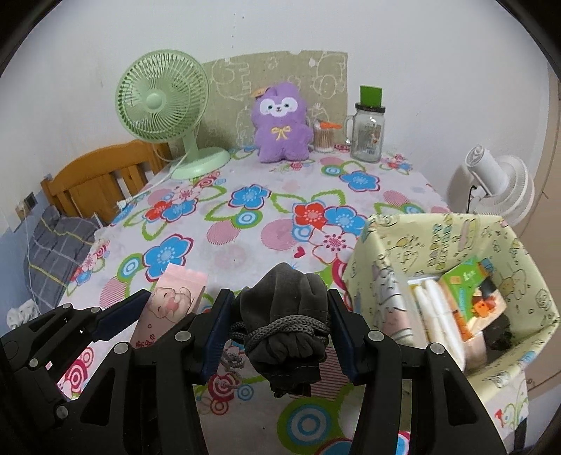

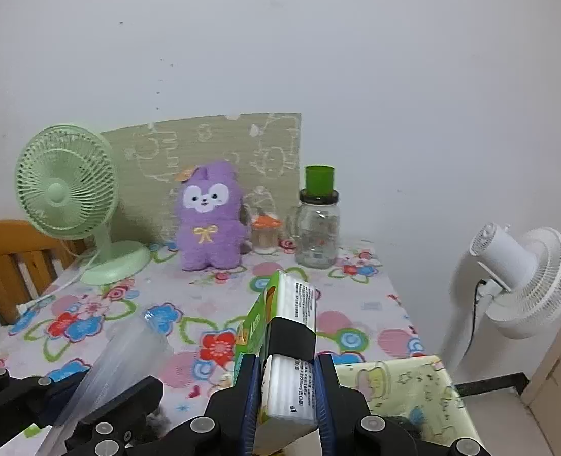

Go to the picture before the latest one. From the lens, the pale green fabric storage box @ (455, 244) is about 168 mm away.
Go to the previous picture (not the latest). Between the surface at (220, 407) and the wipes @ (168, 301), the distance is 109 mm.
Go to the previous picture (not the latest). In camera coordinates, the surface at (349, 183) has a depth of 390 mm.
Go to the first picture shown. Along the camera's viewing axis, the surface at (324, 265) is 254 mm out.
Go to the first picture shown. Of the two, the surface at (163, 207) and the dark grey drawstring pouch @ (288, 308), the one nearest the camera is the dark grey drawstring pouch @ (288, 308).
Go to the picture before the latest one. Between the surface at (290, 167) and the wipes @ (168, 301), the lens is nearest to the wipes @ (168, 301).
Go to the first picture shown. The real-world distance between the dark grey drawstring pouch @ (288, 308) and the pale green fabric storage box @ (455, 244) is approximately 196 mm.
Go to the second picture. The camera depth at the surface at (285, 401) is 92 mm.
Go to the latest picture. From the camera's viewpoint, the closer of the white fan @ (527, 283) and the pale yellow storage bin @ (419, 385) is the pale yellow storage bin.
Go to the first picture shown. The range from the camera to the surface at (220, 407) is 143 mm.
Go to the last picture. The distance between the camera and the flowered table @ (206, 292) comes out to 512 mm.
